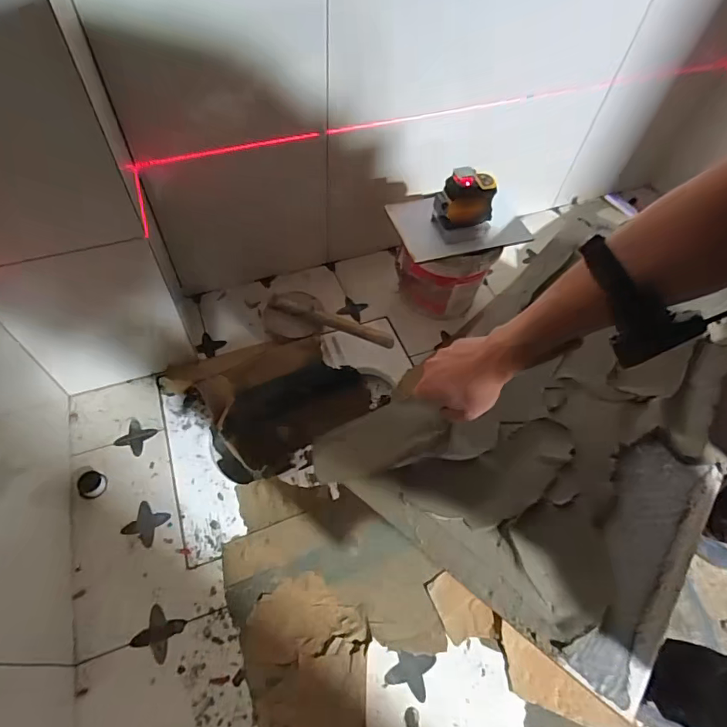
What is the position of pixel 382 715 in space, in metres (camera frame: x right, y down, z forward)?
(0.029, 0.580, 0.746)

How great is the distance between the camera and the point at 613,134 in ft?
4.805

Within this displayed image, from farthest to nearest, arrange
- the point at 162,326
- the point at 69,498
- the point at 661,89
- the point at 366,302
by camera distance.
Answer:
the point at 661,89
the point at 366,302
the point at 162,326
the point at 69,498

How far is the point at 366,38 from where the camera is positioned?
1.174 metres

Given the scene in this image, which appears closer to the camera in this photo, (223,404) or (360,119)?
(223,404)

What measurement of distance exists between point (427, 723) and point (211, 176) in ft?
3.747

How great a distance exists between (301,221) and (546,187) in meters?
0.862

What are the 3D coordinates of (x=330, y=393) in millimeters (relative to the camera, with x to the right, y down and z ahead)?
(-88, 75, 1150)

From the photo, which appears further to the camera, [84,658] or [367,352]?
[367,352]

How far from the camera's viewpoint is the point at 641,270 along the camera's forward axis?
37.6 centimetres

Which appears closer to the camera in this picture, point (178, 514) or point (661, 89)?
point (178, 514)

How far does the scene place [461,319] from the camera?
4.039ft

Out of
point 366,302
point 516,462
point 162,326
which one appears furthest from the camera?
point 366,302

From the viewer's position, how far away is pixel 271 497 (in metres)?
0.934

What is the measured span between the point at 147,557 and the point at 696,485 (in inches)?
36.50

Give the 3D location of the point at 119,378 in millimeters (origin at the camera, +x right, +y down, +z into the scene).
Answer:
(-607, 36, 1069)

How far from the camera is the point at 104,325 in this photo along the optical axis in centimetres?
101.8

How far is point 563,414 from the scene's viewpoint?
26.92 inches

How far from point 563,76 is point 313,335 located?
0.993m

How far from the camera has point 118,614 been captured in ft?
2.596

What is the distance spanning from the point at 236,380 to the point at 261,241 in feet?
1.371

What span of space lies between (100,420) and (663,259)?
107.9 centimetres

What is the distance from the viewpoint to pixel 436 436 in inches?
22.65
